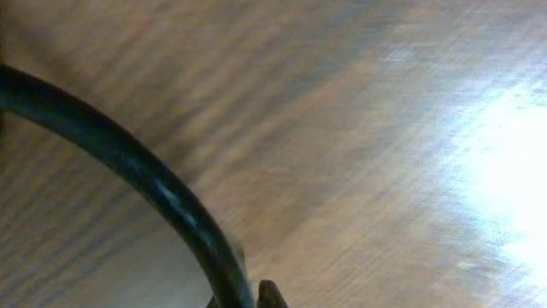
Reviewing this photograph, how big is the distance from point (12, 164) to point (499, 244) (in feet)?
0.426

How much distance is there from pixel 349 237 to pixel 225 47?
0.191ft

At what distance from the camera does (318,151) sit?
0.325 feet

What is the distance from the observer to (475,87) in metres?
0.093

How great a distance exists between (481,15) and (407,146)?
33mm

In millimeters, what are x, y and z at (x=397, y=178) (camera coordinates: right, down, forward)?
(31, 6, 100)

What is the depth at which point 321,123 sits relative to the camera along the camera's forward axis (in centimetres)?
9.7

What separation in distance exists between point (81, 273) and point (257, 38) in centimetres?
8.3

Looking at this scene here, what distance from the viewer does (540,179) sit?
0.325 feet

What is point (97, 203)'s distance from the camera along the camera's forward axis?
10.4 cm

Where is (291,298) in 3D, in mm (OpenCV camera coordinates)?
(5, 41, 110)

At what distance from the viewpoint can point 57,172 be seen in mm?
101

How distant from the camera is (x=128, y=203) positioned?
10.3 centimetres

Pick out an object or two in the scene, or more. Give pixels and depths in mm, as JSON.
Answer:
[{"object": "table", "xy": [449, 83], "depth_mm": 93}]

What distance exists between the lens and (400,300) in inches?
4.32
